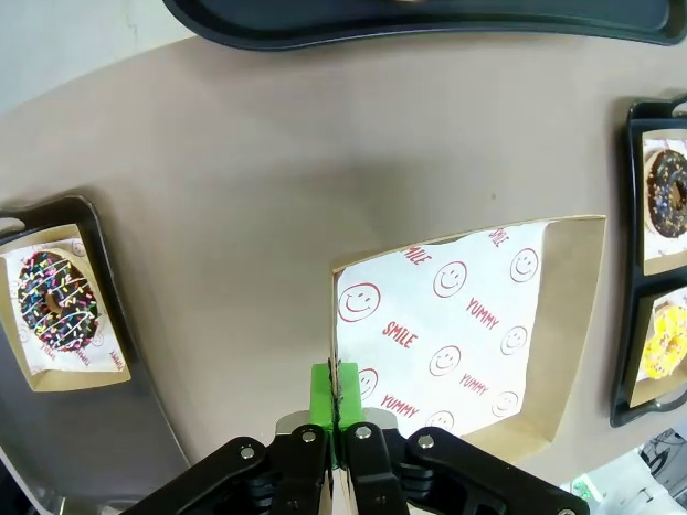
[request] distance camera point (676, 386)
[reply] 37.9 cm
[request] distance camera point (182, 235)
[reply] 31.7 cm
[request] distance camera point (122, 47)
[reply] 27.5 cm
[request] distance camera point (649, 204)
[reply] 30.9 cm
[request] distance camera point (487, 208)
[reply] 33.4 cm
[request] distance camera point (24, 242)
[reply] 27.4 cm
